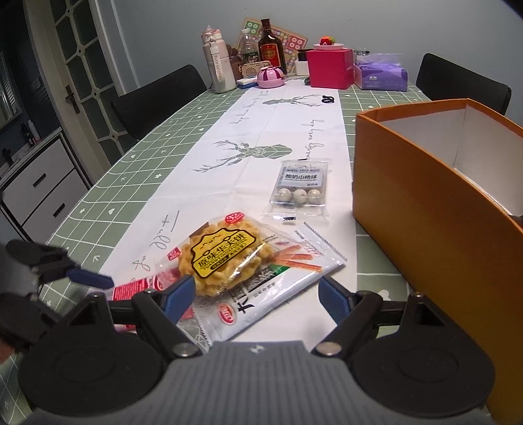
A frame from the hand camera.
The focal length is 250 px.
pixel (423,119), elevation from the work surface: 9 centimetres
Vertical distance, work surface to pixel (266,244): 3 centimetres
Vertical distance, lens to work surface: 19 centimetres
